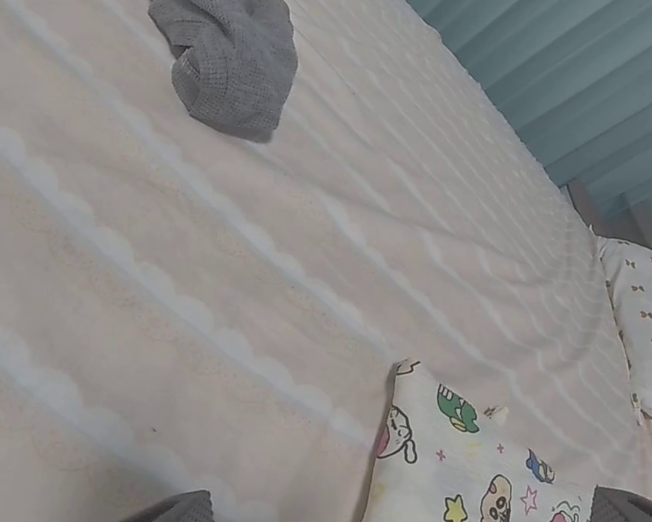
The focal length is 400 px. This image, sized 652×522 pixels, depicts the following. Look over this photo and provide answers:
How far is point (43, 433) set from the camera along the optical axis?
14.5 cm

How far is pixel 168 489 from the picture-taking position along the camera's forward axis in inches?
6.43

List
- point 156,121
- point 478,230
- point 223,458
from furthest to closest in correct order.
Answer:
point 478,230 > point 156,121 > point 223,458

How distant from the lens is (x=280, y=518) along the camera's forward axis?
18.5 centimetres

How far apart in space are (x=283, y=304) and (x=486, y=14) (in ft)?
4.56

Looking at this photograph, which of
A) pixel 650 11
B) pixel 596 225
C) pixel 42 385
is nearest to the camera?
pixel 42 385

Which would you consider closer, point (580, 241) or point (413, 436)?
point (413, 436)

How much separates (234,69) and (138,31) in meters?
0.11

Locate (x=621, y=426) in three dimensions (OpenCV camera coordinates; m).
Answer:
(0.554, 0.310, 0.586)

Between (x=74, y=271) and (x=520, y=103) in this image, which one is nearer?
(x=74, y=271)

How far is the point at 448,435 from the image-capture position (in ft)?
0.80

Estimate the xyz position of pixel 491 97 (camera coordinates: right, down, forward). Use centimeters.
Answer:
(59.4, -62.4, 135.9)

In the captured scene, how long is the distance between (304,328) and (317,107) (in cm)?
25.1

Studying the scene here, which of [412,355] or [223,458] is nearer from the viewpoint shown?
[223,458]

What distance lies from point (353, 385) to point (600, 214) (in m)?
1.75

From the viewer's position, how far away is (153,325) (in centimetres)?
20.3

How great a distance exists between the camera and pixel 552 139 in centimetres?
137.9

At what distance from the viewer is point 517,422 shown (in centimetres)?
36.6

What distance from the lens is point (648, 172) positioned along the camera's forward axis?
1.31m

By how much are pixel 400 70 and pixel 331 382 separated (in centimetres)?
57.7

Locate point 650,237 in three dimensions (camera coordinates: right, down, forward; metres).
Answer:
(1.245, -0.118, 1.241)

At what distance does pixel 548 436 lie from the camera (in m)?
0.39

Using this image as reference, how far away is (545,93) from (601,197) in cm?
54.1
